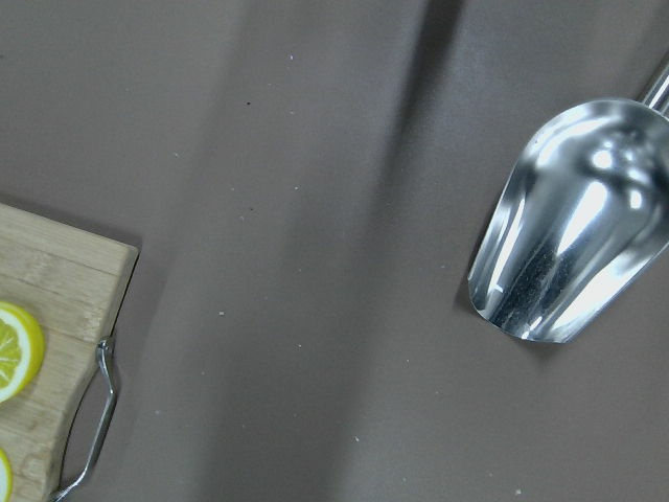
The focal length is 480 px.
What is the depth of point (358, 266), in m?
0.318
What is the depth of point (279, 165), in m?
0.328
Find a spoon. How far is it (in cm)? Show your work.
Pixel: (579, 222)
Edges: (528, 143), (650, 261)
Apparent size = sqrt((650 - 528)^2 + (261 - 143)^2) = 170 px
Real size ≈ 10.0 cm
Depth = focal length * real size / apparent size = 480 * 10.0 / 170 = 28.2 cm
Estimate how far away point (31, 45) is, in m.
0.347
